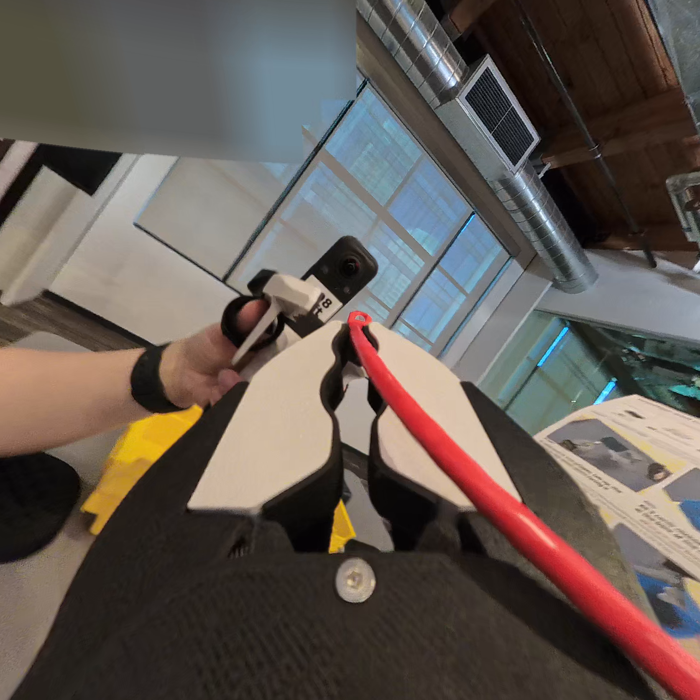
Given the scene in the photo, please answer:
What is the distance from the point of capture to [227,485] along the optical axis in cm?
6.9

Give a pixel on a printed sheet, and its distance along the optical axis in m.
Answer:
(675,487), 0.363 m

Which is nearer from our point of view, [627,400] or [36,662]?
[36,662]

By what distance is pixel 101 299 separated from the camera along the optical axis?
8.172 ft

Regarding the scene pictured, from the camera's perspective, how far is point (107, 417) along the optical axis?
0.329m

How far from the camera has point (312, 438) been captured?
7.9 cm

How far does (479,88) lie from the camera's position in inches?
82.82

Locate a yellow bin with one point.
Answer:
[132, 474]

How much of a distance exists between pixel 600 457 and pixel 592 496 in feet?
0.203

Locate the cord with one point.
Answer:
(467,473)

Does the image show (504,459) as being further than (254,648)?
Yes

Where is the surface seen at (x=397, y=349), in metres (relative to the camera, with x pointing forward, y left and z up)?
(0.110, -0.016, 0.000)

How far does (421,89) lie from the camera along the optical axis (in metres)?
2.264

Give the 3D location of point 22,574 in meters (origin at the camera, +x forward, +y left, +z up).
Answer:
(0.286, 0.266, -0.183)

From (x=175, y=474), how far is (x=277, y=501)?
2.3 centimetres

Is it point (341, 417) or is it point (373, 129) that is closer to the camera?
point (373, 129)

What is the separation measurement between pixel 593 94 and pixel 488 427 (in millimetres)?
3392

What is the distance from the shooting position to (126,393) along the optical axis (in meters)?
0.320

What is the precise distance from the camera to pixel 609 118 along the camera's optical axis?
7.627 feet

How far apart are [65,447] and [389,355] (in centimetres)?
48.7
